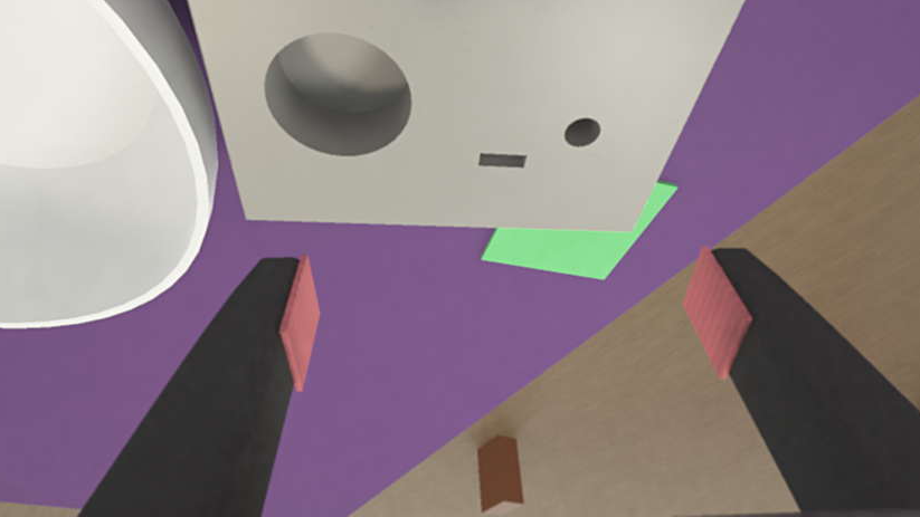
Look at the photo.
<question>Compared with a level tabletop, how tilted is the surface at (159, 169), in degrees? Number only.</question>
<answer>50</answer>
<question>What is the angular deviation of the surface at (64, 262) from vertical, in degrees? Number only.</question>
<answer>21</answer>
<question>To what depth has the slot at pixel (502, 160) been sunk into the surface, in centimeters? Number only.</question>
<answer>0.4</answer>
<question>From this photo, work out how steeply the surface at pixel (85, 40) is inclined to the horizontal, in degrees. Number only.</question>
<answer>0</answer>
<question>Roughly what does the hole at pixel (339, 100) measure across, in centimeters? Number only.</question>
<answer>3.4</answer>
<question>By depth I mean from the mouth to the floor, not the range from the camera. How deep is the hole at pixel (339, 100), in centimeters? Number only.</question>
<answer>1.9</answer>
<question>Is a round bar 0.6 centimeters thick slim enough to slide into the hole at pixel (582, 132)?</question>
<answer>Yes.</answer>
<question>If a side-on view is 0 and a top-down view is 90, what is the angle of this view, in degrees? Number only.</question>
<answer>40</answer>
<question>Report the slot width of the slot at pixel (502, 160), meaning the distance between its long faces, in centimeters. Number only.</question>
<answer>0.4</answer>
